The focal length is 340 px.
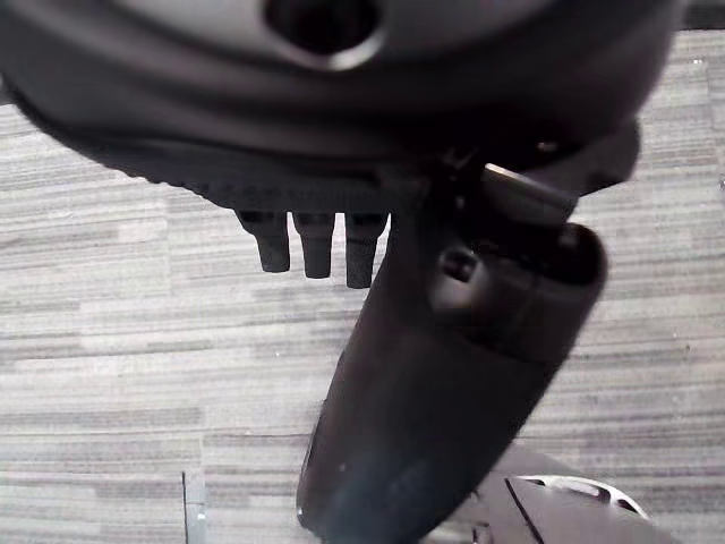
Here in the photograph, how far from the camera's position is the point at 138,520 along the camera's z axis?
2.200ft

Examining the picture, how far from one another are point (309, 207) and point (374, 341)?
0.029m

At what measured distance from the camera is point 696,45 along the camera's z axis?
1.814ft

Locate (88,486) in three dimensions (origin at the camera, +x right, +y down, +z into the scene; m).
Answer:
(-0.542, 0.400, 0.674)

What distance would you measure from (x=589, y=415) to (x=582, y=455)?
7.1 cm

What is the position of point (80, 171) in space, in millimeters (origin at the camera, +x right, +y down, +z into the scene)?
(-531, -212, 645)

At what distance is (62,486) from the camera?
2.232ft

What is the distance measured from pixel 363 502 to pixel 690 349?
752 mm

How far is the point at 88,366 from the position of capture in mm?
659

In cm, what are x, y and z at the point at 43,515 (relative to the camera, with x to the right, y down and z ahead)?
(-65.7, 47.5, 69.1)

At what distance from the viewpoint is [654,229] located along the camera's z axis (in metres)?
0.571

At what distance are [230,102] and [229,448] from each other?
723 millimetres

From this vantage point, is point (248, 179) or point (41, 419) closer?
point (248, 179)

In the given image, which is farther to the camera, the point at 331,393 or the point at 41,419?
the point at 41,419

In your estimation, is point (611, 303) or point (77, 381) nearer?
point (611, 303)

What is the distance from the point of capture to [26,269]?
66.2 cm

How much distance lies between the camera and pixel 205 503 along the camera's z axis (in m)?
0.655

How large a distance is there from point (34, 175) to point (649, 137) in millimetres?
1112

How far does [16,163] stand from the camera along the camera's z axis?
2.154 feet

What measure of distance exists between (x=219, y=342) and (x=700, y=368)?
840 millimetres

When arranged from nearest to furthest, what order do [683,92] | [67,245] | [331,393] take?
[331,393] < [683,92] < [67,245]

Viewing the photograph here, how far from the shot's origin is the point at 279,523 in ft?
2.116

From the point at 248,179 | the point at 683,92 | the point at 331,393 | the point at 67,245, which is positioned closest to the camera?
the point at 248,179
